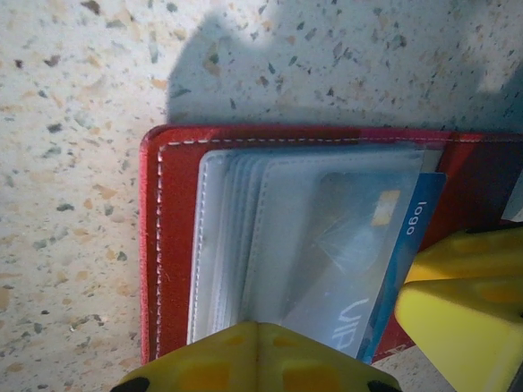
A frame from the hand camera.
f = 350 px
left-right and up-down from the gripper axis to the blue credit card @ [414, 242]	5 centimeters right and 1 centimeter up
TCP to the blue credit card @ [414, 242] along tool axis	3 centimeters
